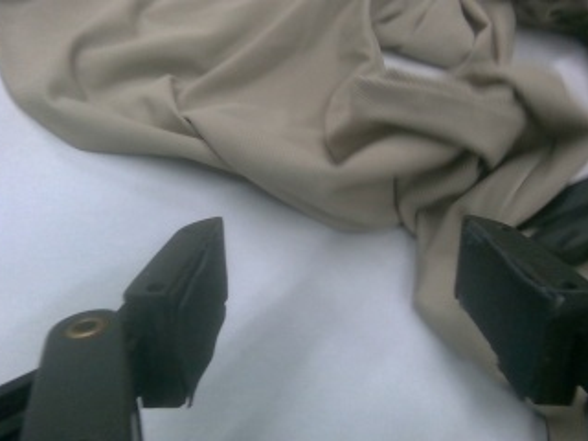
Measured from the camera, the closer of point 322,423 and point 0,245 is point 322,423.
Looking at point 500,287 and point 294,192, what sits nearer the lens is point 500,287.
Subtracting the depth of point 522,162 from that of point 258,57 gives 72 millimetres.
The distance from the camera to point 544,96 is 112 millimetres.
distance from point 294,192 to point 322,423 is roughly 75 millimetres
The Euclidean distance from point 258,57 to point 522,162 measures 132 millimetres.
